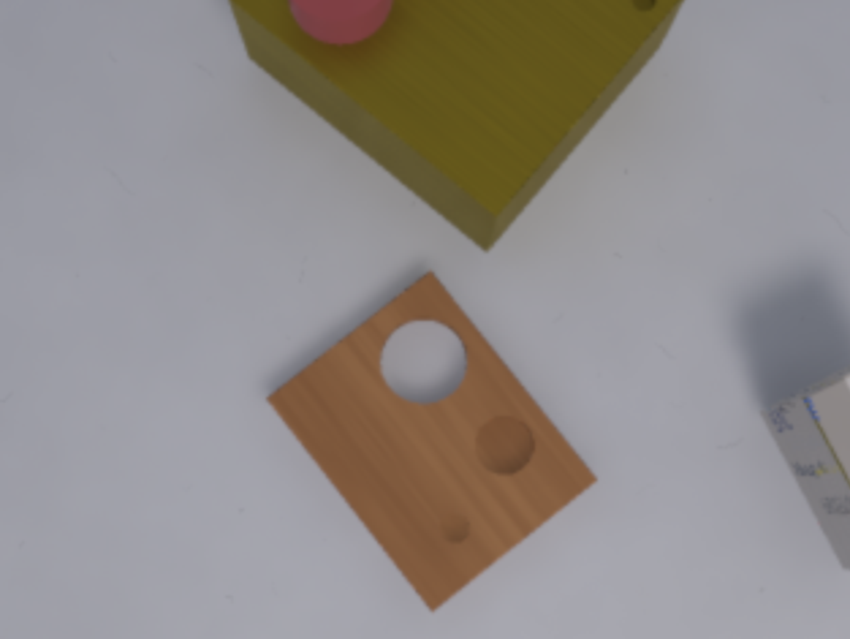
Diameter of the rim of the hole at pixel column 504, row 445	22mm
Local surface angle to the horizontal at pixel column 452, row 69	0 degrees
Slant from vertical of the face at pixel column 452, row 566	90 degrees
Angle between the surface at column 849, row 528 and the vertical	0 degrees
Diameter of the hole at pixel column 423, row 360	32mm
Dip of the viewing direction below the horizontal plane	81 degrees
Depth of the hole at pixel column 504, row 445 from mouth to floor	4mm
